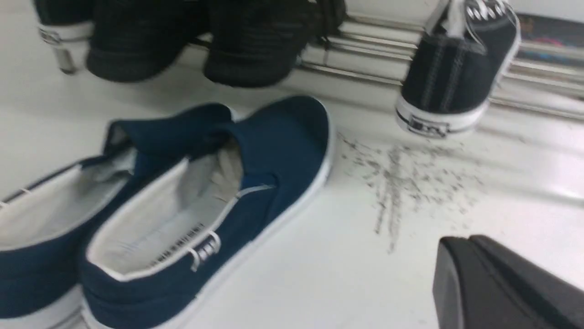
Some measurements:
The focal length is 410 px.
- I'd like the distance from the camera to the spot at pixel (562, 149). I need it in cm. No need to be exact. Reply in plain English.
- 44 cm, roughly.
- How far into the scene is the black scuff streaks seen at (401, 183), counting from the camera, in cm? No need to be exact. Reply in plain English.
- Depth: 40 cm.
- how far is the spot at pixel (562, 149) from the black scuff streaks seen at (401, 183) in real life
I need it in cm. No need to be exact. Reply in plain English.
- Best guess: 19 cm.
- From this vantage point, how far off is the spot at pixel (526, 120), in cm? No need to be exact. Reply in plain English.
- Maybe 48 cm.
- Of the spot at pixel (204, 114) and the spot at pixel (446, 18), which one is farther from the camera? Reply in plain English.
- The farther one is the spot at pixel (204, 114).
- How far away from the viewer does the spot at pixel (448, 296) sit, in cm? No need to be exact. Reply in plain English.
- Approximately 11 cm.
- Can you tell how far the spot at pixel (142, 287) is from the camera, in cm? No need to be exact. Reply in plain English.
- I'd estimate 22 cm.
